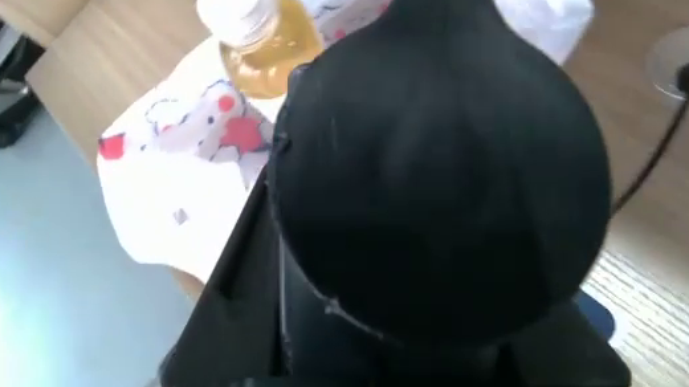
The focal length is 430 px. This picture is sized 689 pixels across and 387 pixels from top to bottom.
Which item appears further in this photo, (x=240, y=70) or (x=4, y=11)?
(x=4, y=11)

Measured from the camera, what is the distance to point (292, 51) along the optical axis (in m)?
0.251

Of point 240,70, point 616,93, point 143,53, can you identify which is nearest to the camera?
point 240,70

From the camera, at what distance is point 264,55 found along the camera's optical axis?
242mm

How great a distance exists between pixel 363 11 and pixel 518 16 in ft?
0.383

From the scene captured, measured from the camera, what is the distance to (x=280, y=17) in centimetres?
24.2

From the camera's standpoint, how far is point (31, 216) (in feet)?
4.769

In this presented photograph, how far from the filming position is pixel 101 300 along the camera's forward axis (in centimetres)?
127.8

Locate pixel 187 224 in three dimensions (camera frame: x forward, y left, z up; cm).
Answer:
(32.8, 12.1, -2.4)

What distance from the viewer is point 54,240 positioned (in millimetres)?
1392

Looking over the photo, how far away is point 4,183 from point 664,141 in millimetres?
1933

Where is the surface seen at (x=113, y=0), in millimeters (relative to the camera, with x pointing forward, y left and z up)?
(515, 286, 239)

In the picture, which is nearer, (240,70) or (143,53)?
(240,70)

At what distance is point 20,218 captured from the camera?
1.464 m

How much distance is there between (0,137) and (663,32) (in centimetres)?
189.4

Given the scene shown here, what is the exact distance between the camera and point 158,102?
324 mm

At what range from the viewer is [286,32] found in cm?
24.6

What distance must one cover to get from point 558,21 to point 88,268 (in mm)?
1452

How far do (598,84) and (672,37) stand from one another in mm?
60

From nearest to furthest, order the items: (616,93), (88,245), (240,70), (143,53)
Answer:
(240,70) < (616,93) < (143,53) < (88,245)

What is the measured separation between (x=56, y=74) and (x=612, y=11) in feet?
1.891

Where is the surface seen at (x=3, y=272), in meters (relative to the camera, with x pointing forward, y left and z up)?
(1.408, 1.163, -0.270)
